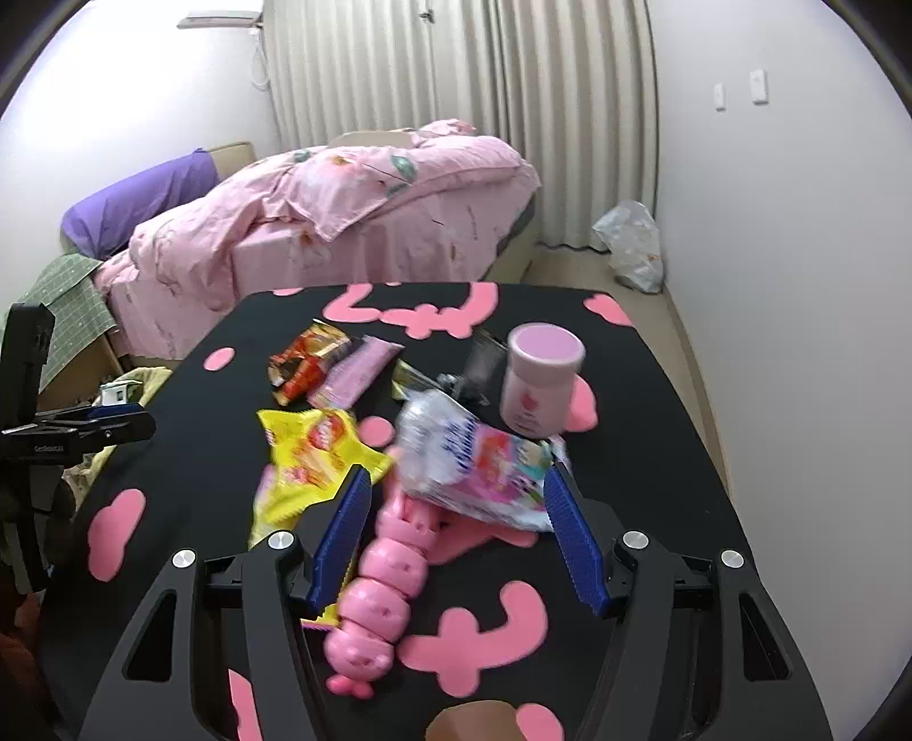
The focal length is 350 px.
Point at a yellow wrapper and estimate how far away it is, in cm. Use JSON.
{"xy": [314, 450], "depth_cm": 20.7}
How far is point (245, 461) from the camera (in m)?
0.226
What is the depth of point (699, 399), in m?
0.907
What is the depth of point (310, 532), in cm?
7.8
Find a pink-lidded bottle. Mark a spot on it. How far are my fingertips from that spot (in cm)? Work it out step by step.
Where the fingertips would meet: pixel (459, 480), depth ≈ 12.9 cm
Pink-lidded bottle: pixel (538, 382), depth ≈ 22.1 cm
Forward = object depth - fingertip depth = 22.1 - 12.9 = 9.2 cm
Right of the fingertips ≈ 5.1 cm
Down from the fingertips ≈ -3.7 cm
Distance = √(forward² + right² + down²) = √(9.2² + 5.1² + (-3.7)²) = 11.2 cm
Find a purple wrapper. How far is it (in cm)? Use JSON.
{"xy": [356, 370], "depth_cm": 27.1}
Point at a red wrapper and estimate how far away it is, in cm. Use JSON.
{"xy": [308, 359], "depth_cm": 28.0}
